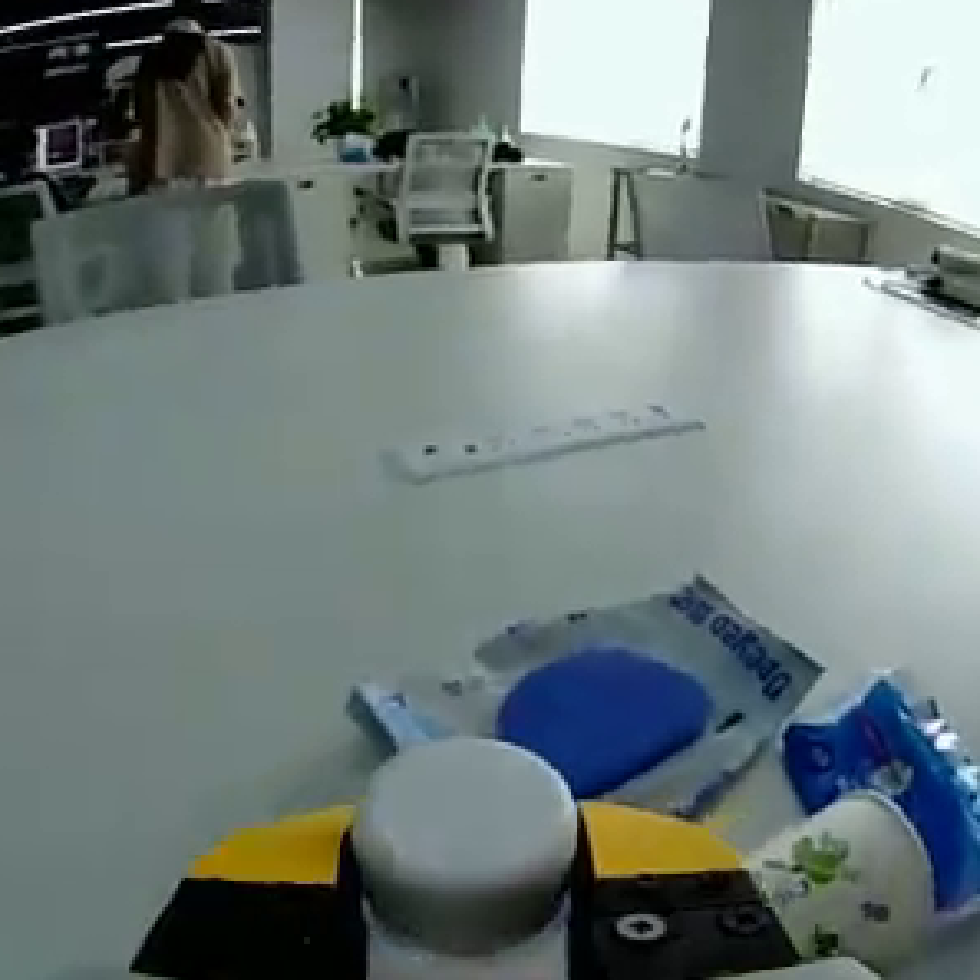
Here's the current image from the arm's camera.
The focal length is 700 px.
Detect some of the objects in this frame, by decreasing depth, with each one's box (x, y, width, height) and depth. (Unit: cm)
1. green potted plant: [313, 99, 66, 63], 326.3 cm
2. office chair: [383, 132, 112, 129], 318.4 cm
3. computer monitor: [36, 119, 50, 53], 249.6 cm
4. office chair: [617, 168, 155, 93], 152.1 cm
5. office chair: [33, 181, 267, 142], 95.7 cm
6. white power strip: [386, 406, 320, 76], 54.7 cm
7. blue oval object: [495, 650, 218, 149], 30.9 cm
8. paper cup: [749, 792, 185, 175], 18.4 cm

